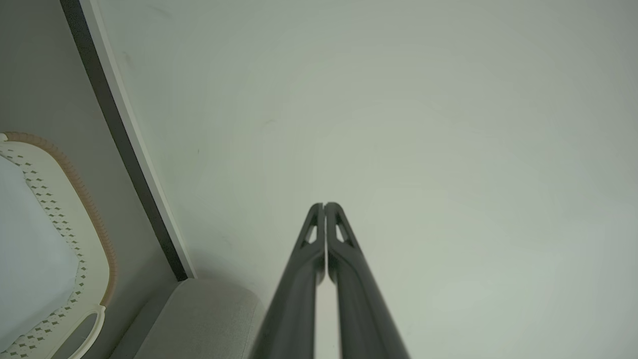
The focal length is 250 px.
What is the distance between the camera and the point at (533, 181)?
(A) 24.0 centimeters (B) 58.6 centimeters (C) 37.5 centimeters
(B)
Which one is deeper in the image, the point at (470, 302) or the point at (128, 44)?
(A) the point at (470, 302) (B) the point at (128, 44)
(A)
Please report the distance between the lens and the point at (571, 207).
(A) 33.1 centimeters (B) 61.1 centimeters
(B)
the point at (398, 267) or the point at (438, 110) nearer to camera
(A) the point at (438, 110) (B) the point at (398, 267)
(A)
Distance of the point at (585, 312) from the lens?
(A) 115.8 centimeters (B) 166.2 centimeters (C) 56.2 centimeters (D) 80.6 centimeters
(D)
